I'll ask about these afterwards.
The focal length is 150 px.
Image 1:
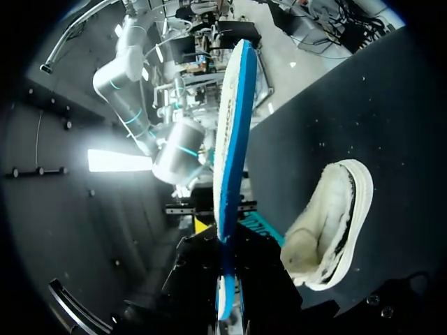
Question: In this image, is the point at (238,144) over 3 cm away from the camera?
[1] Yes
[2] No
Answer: [1]

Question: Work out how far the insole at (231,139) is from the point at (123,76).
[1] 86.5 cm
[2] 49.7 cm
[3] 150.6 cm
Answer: [2]

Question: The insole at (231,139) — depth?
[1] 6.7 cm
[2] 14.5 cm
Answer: [1]

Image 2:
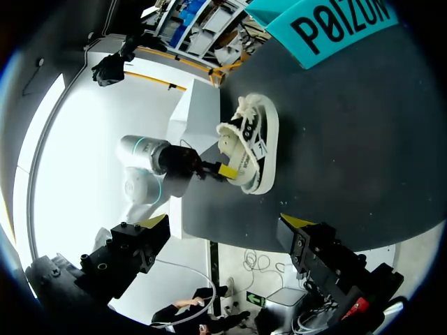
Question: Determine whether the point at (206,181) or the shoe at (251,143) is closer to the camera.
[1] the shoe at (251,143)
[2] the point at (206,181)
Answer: [1]

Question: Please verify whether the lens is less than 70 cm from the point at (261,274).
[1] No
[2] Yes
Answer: [1]

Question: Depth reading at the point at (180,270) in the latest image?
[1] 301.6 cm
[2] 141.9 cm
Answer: [2]

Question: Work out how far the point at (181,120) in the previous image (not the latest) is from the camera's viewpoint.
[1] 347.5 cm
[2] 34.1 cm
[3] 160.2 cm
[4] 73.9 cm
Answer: [2]

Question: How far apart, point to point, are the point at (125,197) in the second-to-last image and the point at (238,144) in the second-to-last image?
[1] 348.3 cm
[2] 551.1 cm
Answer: [1]

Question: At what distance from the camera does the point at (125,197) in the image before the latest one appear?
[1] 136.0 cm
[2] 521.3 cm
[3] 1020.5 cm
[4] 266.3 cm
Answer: [4]

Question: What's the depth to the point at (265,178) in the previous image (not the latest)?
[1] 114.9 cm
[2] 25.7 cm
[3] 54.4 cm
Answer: [3]

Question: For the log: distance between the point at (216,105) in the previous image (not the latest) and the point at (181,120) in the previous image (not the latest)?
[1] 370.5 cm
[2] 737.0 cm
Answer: [1]

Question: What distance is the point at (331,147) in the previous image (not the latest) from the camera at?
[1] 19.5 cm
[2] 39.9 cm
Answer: [1]

